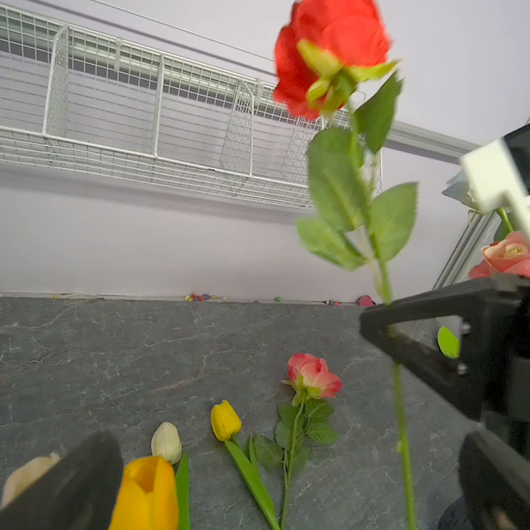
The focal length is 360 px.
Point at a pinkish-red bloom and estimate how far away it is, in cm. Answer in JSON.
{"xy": [309, 374], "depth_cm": 56.6}
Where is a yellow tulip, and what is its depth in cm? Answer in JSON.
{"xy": [147, 471], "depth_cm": 12.3}
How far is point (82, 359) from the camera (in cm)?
52.0
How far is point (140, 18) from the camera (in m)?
0.469
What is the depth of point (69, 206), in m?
0.573
